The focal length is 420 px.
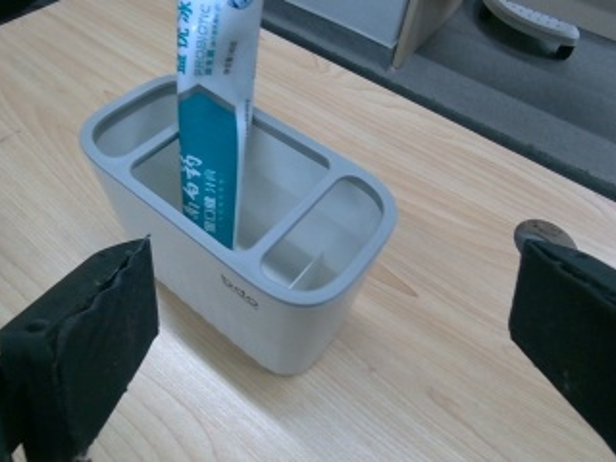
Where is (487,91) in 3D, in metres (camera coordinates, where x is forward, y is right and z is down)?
(1.436, 0.613, -0.476)

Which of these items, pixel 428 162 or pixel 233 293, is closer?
pixel 233 293

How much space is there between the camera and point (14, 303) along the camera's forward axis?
0.862 feet

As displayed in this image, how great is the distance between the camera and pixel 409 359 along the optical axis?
0.265 m

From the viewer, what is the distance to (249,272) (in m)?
0.162

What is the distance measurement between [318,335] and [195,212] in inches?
3.52

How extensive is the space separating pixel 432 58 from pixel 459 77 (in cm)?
13.0

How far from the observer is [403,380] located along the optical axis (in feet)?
0.843

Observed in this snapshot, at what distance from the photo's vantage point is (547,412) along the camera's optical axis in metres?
0.255

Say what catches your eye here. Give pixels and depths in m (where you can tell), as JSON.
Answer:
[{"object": "small round grey disc", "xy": [545, 233]}, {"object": "grey three-compartment holder", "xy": [206, 289], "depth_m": 0.208}]

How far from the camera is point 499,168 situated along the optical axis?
37.3cm

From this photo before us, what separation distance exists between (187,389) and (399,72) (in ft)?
4.678

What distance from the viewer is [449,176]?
0.361m

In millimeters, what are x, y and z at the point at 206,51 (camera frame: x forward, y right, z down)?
(176, -43, -77)

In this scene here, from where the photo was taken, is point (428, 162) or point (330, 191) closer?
point (330, 191)

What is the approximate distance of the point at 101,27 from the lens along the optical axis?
0.438 meters

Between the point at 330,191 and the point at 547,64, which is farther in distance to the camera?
the point at 547,64

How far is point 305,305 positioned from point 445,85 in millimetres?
1461
